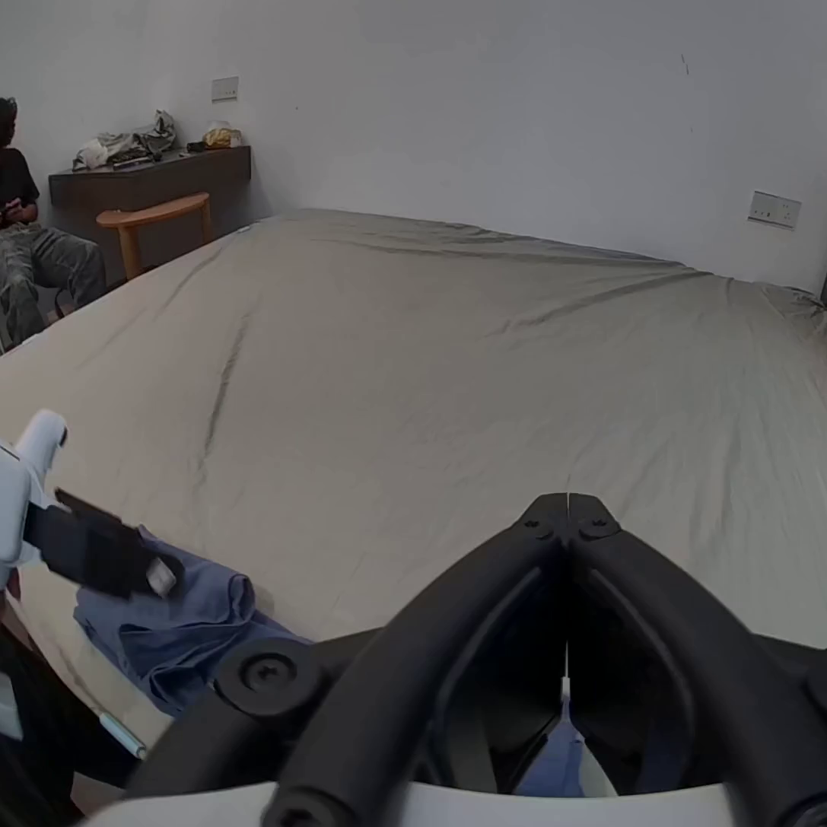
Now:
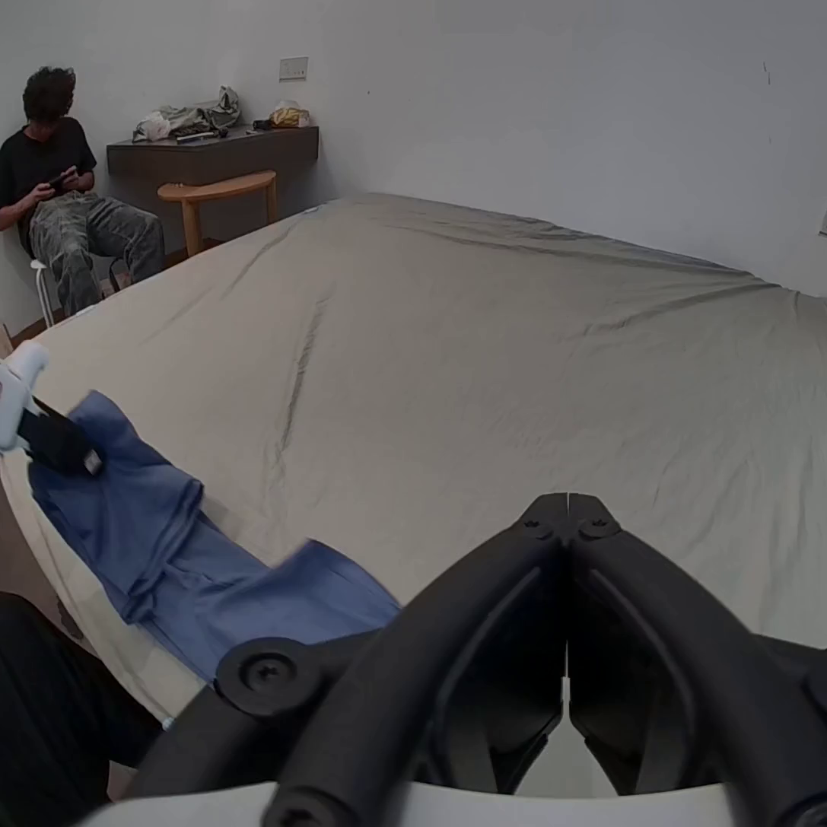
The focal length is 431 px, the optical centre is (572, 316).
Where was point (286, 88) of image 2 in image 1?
[218, 109]
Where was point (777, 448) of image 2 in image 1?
[700, 430]
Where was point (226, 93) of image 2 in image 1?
[161, 117]
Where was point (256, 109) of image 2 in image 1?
[190, 131]
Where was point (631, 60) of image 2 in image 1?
[549, 60]
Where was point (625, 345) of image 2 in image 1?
[544, 338]
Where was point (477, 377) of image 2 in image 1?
[392, 378]
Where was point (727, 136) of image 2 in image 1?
[648, 129]
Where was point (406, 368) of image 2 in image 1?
[324, 374]
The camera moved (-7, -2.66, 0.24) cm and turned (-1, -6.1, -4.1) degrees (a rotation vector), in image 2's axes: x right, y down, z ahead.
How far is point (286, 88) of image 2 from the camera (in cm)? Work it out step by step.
Match in image 1: (218, 109)
Lens distortion: too large to triangulate
Depth by eye ≈ 141.5 cm
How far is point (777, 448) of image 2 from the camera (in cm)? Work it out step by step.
Match in image 1: (700, 430)
Lens distortion: too large to triangulate
Depth by eye ≈ 60.8 cm
